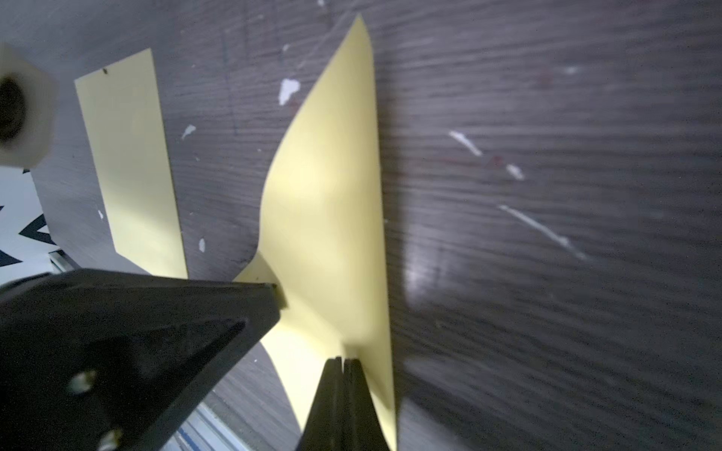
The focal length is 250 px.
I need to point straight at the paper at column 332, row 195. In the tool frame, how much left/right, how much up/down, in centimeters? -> 0.7 centimeters to the left; 5.9 centimeters up
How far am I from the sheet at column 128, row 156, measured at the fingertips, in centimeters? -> approximately 21.2 centimeters
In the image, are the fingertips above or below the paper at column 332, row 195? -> below
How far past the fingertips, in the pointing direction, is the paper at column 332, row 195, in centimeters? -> approximately 1.8 centimeters
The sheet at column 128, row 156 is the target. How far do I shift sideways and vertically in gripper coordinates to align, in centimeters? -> 16.5 centimeters to the left; 4.8 centimeters up
